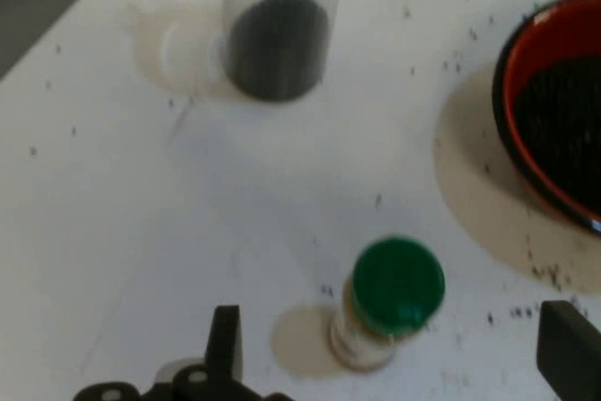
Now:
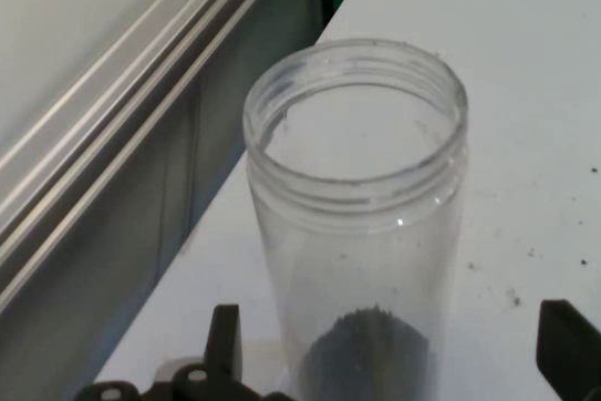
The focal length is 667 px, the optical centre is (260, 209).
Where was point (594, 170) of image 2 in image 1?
out of view
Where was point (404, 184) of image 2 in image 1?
out of view
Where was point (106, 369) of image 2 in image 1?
[83, 3]
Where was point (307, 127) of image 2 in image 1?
out of view
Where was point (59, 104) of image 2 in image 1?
out of view
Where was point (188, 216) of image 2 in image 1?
out of view
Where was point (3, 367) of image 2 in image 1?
out of view
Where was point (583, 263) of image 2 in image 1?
out of view
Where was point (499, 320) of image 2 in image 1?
[390, 28]
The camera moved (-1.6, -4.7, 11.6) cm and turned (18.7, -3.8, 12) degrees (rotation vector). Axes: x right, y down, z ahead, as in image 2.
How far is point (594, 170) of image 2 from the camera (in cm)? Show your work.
In image 1: out of view, so can't triangulate
Estimated depth ≈ 38.9 cm
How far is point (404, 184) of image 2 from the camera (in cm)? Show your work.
In image 1: out of view, so can't triangulate
Estimated depth ≈ 16.6 cm
